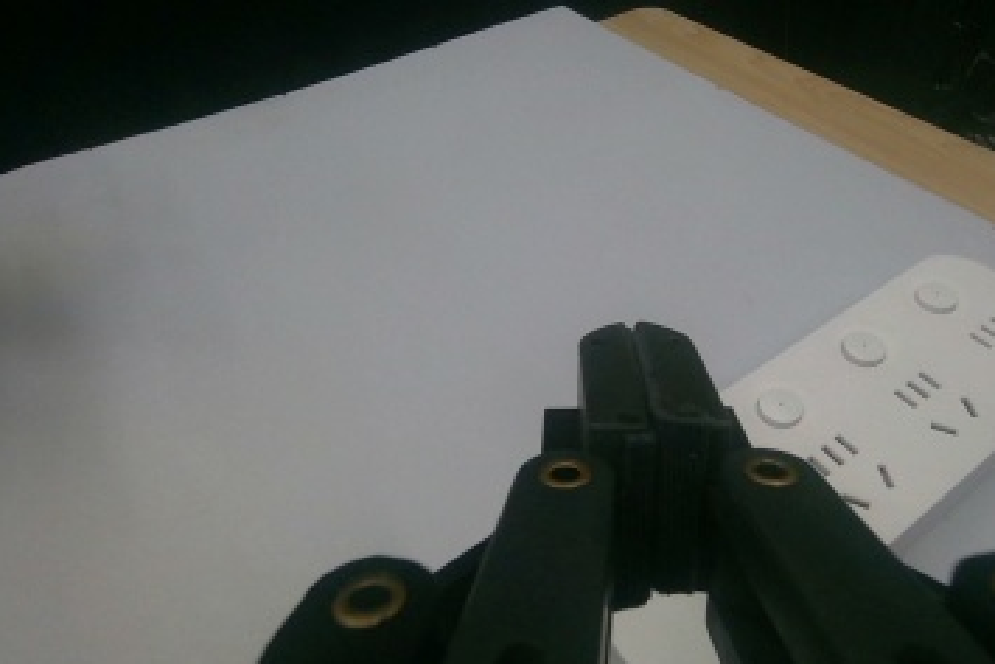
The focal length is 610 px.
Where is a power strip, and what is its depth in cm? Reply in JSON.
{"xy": [898, 399], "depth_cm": 20.2}
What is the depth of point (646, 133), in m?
0.388
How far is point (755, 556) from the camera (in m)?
0.062
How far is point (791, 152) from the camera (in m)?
0.363
